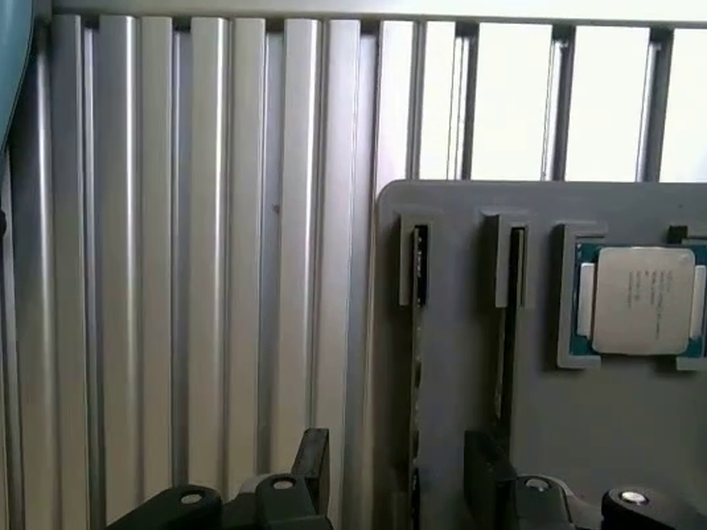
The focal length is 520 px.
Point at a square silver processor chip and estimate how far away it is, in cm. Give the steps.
Location: (644, 284)
Edge pixels: (641, 355), (646, 247)
Size in pixels = sqrt((646 - 641)^2 + (355 - 247)^2) = 108 px
Actual size: about 4.3 cm
Depth = focal length * actual size / size in pixels = 520 * 4.3 / 108 = 20.7 cm
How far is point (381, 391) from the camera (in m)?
0.23
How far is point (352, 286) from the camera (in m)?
0.23
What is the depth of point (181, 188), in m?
0.23
